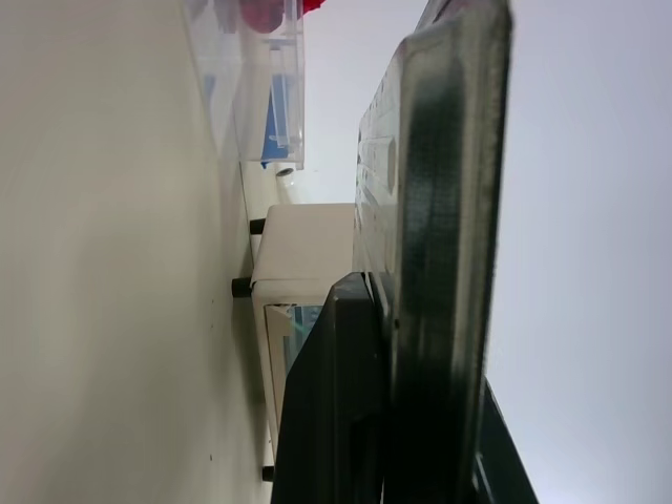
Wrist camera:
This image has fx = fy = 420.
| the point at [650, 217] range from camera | 726 millimetres. |
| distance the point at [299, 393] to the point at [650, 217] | 879 millimetres. |
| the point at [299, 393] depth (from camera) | 63 millimetres. |
